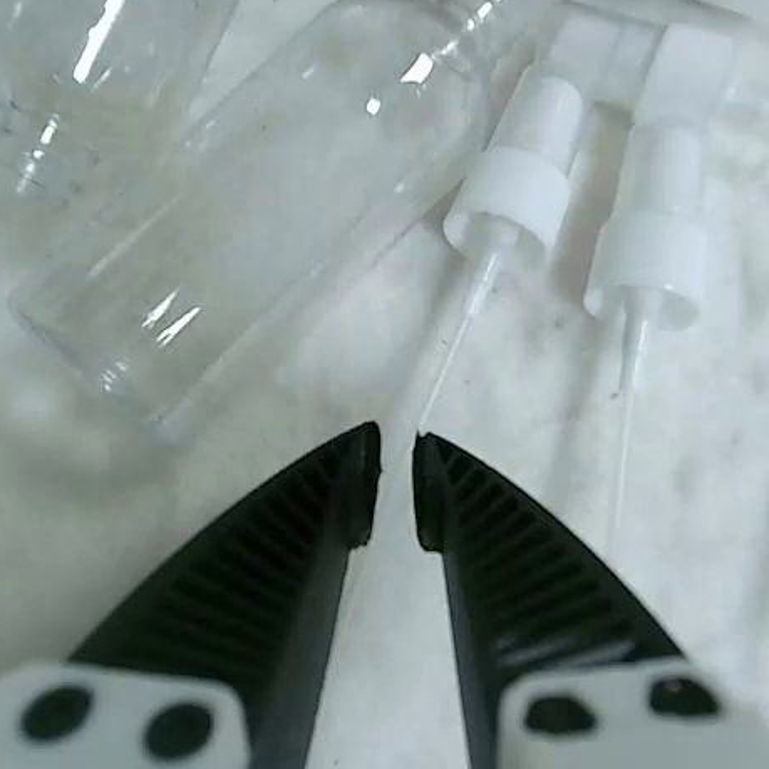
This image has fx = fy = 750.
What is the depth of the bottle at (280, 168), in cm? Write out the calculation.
Real size: about 4.9 cm
Opposite edges: (220, 105), (358, 251)
Size in pixels = sqrt((358 - 220)^2 + (251 - 105)^2) = 201 px
Depth = focal length * real size / size in pixels = 750 * 4.9 / 201 = 18.3 cm
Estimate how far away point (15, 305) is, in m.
0.165
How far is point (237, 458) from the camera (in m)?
0.159
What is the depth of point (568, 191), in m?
0.176
